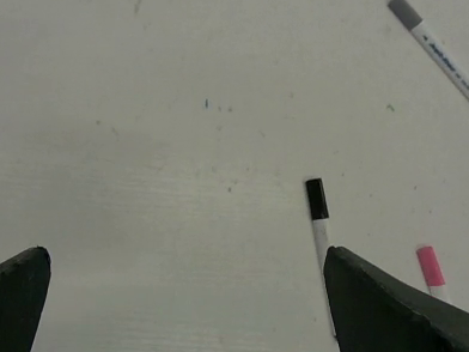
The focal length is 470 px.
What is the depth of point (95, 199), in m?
0.30
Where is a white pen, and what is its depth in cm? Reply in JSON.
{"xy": [403, 10], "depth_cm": 39.6}
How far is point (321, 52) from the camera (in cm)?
37.3
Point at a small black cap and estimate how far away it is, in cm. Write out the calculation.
Pixel: (318, 206)
Edges: (313, 180), (320, 218)
Apparent size = sqrt((320 - 313)^2 + (218 - 180)^2) = 39 px
Actual size: about 2.9 cm
Depth = focal length * actual size / apparent size = 470 * 2.9 / 39 = 34.9 cm
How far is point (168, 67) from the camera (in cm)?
33.2
